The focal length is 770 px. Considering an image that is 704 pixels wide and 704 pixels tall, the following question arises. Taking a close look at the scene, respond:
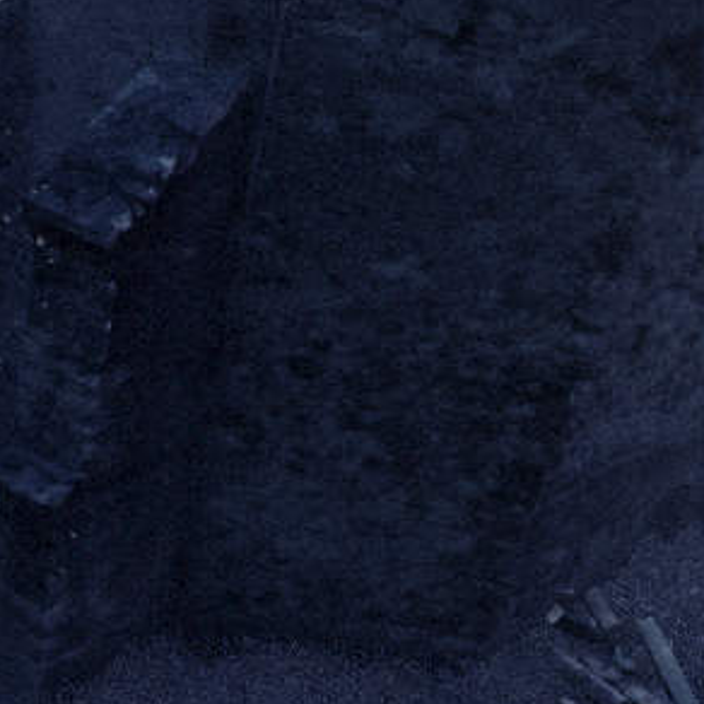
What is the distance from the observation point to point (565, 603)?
27.4 ft

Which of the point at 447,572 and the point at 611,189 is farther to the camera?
the point at 447,572

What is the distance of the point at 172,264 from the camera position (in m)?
5.77

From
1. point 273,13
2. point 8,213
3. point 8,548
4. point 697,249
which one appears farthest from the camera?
point 8,213

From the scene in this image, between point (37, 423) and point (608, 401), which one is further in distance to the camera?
point (608, 401)

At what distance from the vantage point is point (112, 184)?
5.38m

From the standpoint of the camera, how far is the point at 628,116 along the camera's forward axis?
5748 millimetres

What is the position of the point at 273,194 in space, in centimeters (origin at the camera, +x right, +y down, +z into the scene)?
(-49, -110, 602)

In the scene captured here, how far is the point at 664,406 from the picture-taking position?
8056mm

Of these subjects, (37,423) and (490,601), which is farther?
(490,601)

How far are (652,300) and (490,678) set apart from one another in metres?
4.12

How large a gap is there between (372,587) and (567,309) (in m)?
3.16

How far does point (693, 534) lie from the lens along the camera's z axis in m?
11.1

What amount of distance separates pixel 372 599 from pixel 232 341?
2762 mm

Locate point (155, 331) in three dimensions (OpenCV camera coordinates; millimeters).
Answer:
(-1291, -99, 5847)

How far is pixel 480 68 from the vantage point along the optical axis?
18.7 feet

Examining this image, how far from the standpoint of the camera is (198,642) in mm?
7375

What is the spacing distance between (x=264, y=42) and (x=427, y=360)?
2.53m

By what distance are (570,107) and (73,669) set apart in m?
5.78

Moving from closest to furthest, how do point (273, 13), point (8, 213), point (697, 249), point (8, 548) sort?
point (273, 13) < point (8, 548) < point (697, 249) < point (8, 213)

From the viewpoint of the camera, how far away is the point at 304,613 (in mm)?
7274

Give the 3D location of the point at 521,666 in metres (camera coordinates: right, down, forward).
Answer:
(1.78, 3.32, 7.63)

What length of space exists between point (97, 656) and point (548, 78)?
18.9 feet
